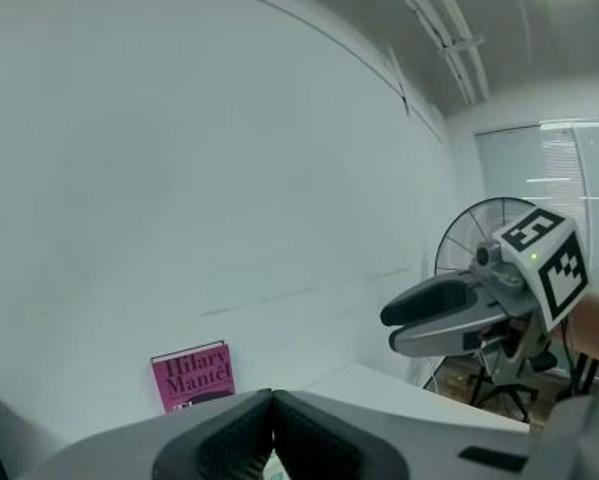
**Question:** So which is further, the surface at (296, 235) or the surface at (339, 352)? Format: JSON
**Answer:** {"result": "surface at (339, 352)"}

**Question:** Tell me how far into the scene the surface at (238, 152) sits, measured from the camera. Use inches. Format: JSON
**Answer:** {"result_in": 18.7}

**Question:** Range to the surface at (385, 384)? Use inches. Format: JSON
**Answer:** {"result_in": 21.5}

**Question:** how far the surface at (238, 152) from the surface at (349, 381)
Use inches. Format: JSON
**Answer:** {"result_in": 28.7}

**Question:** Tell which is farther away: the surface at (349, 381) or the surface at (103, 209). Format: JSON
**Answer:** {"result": "surface at (349, 381)"}

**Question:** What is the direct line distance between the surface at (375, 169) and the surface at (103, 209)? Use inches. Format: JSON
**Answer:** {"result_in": 35.9}

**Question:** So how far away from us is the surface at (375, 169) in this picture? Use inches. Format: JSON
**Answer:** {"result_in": 34.4}

